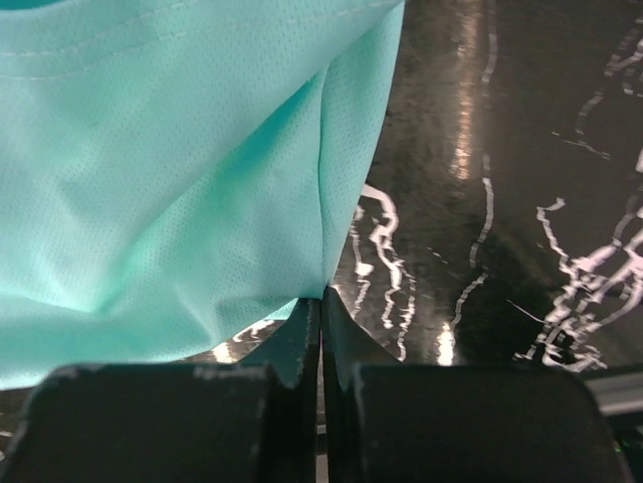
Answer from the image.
<question>Give the depth of the teal cloth at (181,181) relative to the camera. I need it in inches. A rough figure will do. Leave out the unit.</question>
<answer>4</answer>
<question>I want to know how far the surface at (360,265) is from the camera. I need it in inches. A rough figure will do. Leave out the unit.</question>
<answer>7</answer>
<question>Tell me the distance from the viewpoint to the surface at (288,285). I need it in inches. A rough figure will do. Leave out the unit.</question>
<answer>5</answer>
